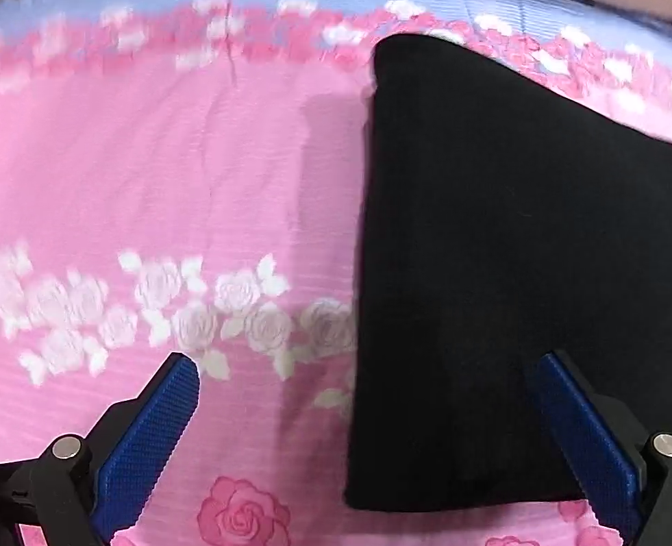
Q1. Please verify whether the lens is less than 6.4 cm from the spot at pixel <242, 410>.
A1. no

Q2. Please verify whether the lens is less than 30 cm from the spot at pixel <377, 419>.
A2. yes

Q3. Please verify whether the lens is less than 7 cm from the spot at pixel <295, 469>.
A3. no

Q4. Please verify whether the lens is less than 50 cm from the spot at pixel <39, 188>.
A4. yes

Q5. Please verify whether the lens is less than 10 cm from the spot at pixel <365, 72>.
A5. no

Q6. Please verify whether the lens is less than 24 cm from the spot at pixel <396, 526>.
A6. yes

